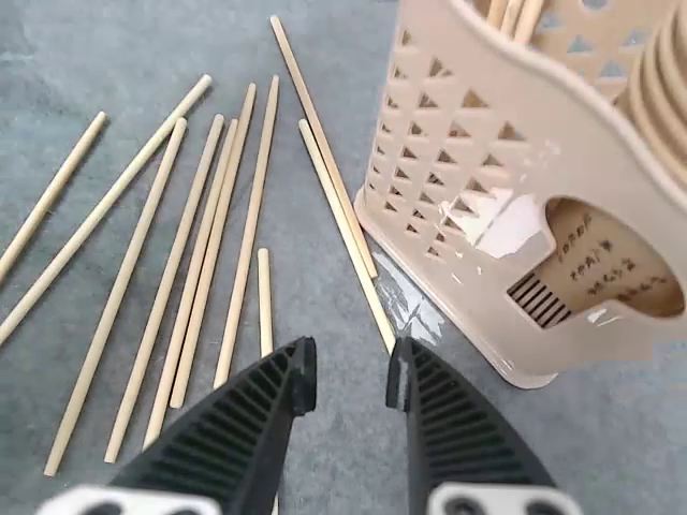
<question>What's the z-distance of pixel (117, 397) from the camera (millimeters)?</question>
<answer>Estimated at 227 mm.</answer>
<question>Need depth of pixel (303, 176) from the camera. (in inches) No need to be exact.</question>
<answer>Around 11 in.</answer>
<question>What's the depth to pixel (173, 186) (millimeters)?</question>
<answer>Around 268 mm.</answer>
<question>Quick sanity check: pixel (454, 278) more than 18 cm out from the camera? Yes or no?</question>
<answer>Yes</answer>
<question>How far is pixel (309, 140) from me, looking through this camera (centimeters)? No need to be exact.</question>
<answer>Somewhere near 29 cm.</answer>
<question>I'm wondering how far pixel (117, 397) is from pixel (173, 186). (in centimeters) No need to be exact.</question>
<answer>approx 11 cm</answer>
